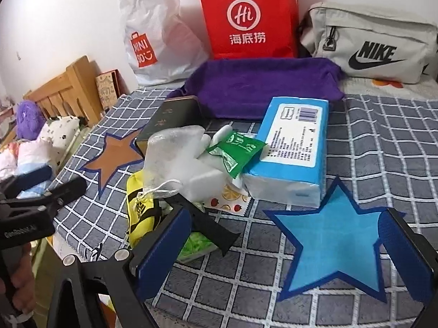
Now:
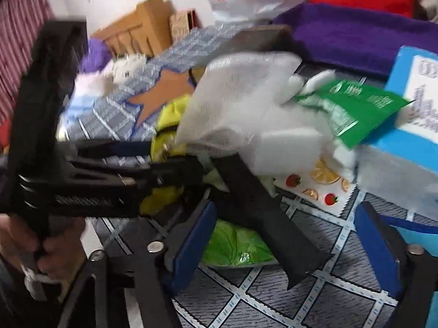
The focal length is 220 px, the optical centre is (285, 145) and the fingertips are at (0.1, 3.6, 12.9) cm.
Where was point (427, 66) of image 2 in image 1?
[287, 111]
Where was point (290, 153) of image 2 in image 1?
[207, 187]
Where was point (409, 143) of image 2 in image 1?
[267, 168]
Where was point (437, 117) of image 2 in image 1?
[287, 147]
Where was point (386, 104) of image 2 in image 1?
[253, 148]
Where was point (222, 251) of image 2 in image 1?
[185, 248]
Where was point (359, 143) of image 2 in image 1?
[239, 174]
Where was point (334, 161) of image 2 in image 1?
[234, 186]
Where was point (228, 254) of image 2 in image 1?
[188, 249]
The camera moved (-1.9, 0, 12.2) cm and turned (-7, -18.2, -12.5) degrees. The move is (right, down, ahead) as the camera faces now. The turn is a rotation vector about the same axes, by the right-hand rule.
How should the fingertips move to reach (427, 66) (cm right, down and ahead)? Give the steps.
Match in image 1: (287, 111)
Lens distortion: too large to triangulate
Depth by eye ≈ 16.2 cm
Right of the camera ≈ 13.1 cm
Down from the camera ≈ -7.3 cm
From the fingertips = (right, down, depth) - fingertips = (13.1, -7.3, 16.2) - (0.1, 3.6, 12.9) = (13.0, -10.9, 3.3) cm
Is that point where the fingertips would close? no
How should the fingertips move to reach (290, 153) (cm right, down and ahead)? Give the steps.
Match in image 1: (207, 187)
Lens distortion: too large to triangulate
Depth by eye ≈ 13.8 cm
Right of the camera = (x - centre x) · depth / focal length = (290 - 285) · 13.8 / 220 = 0.3 cm
Down from the camera = (y - centre y) · depth / focal length = (153 - 145) · 13.8 / 220 = 0.5 cm
From the fingertips = (right, down, depth) - fingertips = (0.3, 0.5, 13.8) - (0.1, 3.6, 12.9) = (0.2, -3.1, 0.9) cm
Is that point where the fingertips would close? no
